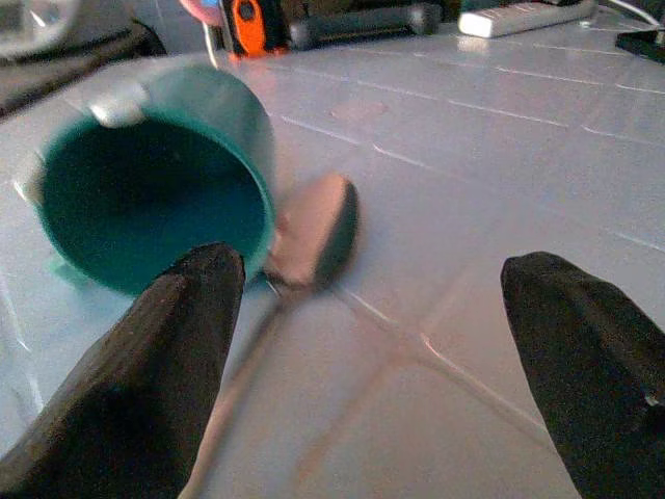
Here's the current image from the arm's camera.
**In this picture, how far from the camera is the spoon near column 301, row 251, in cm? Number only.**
17.1

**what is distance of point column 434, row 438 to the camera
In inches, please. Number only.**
4.7

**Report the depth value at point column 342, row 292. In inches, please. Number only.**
6.8

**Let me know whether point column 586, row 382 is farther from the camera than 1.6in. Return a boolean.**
True

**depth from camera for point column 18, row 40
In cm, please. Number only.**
69.5

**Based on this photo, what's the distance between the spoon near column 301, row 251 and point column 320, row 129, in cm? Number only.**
17.9

